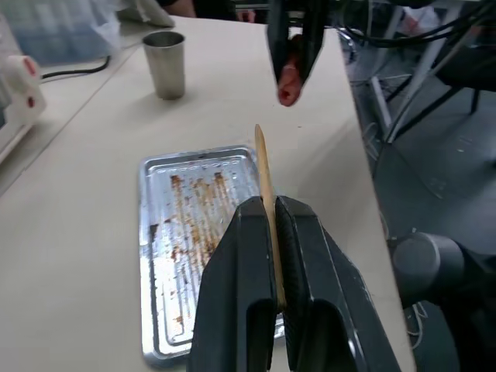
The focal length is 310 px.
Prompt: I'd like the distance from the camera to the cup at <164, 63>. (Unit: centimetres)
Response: That's 42.6 centimetres.

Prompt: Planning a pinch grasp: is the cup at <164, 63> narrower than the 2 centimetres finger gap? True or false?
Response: False.

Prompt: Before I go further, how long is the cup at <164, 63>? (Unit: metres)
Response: I'd put the cup at <164, 63> at 0.097 metres.

